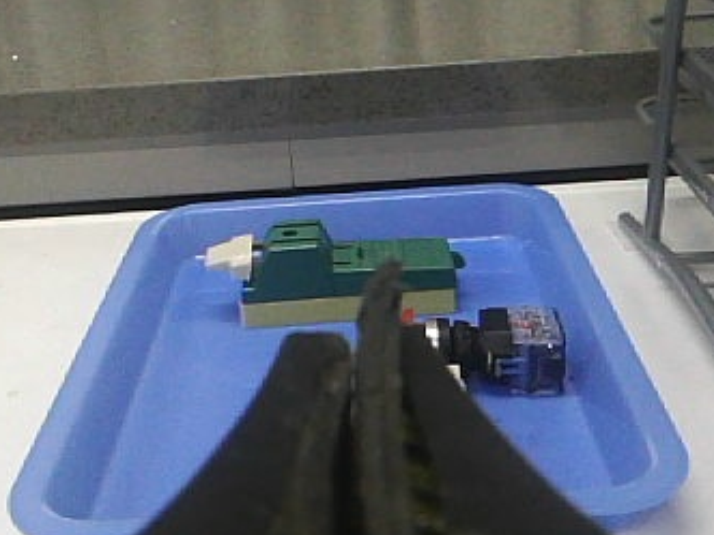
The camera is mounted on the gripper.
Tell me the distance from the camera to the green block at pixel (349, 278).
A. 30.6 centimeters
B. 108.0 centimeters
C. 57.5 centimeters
C. 57.5 centimeters
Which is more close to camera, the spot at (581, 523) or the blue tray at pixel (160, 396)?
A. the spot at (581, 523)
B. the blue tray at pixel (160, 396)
A. the spot at (581, 523)
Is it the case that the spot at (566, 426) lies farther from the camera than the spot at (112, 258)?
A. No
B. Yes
A. No
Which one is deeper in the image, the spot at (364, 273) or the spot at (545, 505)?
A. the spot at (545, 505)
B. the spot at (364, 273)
B. the spot at (364, 273)
